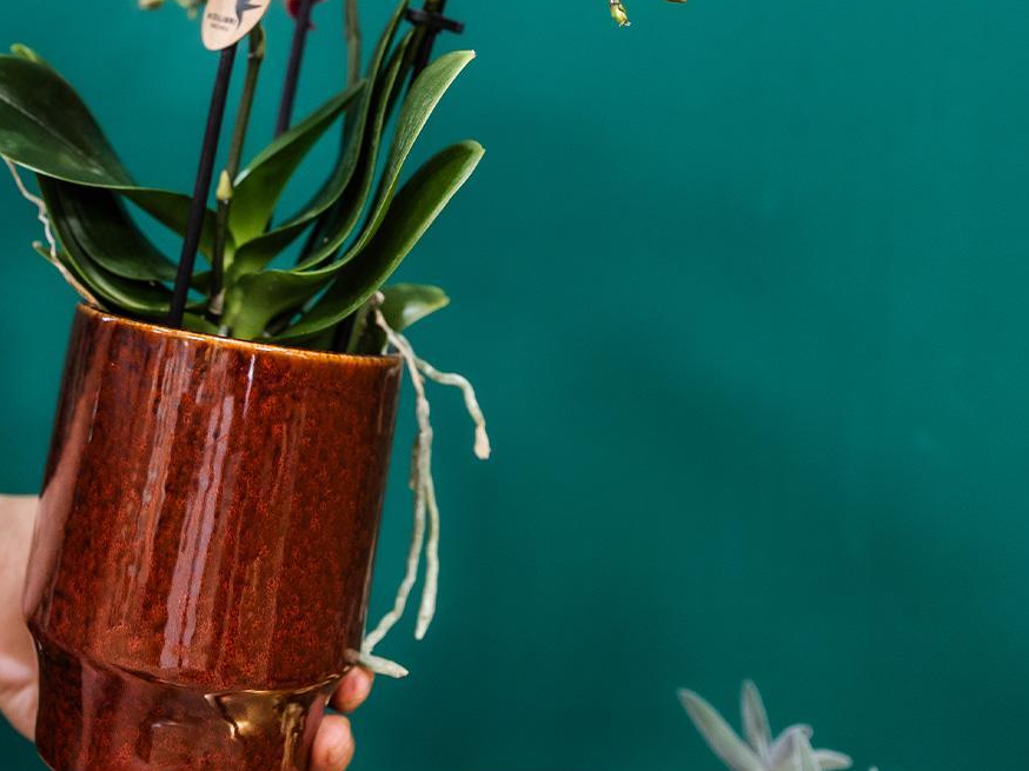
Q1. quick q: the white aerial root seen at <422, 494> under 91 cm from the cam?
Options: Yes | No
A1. Yes

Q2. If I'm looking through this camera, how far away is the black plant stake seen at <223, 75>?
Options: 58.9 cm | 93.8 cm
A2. 58.9 cm

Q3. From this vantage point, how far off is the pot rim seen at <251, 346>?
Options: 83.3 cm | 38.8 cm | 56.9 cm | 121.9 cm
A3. 56.9 cm

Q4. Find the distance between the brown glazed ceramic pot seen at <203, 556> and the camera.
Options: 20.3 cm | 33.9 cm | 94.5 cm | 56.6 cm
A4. 56.6 cm

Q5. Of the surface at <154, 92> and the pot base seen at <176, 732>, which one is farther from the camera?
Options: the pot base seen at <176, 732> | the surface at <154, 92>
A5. the surface at <154, 92>

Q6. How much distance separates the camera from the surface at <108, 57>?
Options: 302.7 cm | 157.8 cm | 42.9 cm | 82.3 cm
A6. 82.3 cm

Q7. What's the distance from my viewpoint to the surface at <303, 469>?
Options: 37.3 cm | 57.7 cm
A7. 57.7 cm

